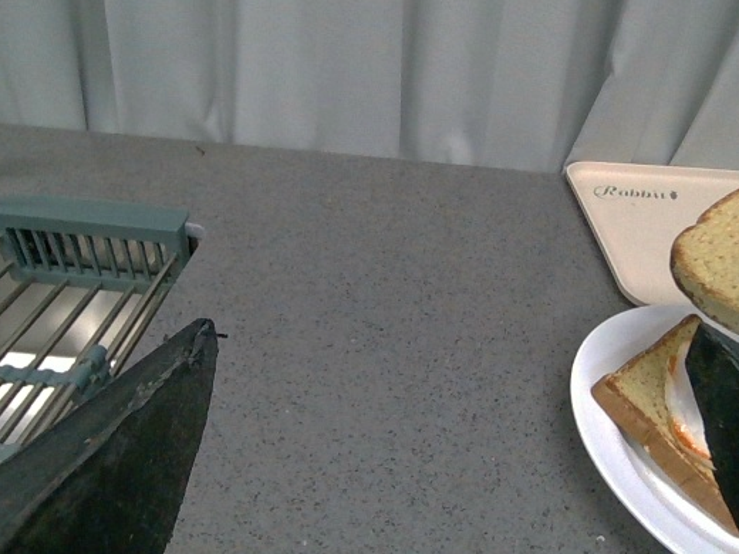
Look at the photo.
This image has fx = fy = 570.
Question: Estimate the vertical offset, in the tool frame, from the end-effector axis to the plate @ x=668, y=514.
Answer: 22.6 cm down

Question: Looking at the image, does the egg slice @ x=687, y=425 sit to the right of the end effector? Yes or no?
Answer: yes

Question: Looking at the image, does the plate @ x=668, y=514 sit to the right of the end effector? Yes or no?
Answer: yes

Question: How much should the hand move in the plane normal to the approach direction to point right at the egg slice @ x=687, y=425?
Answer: 16.6 cm right and 20.2 cm down

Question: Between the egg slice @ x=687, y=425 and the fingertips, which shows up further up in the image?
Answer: the fingertips

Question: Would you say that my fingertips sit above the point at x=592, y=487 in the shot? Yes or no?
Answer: yes

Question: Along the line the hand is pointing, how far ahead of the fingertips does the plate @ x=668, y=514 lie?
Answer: around 11.5 cm

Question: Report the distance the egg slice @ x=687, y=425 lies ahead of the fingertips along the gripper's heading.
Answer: around 15.7 cm

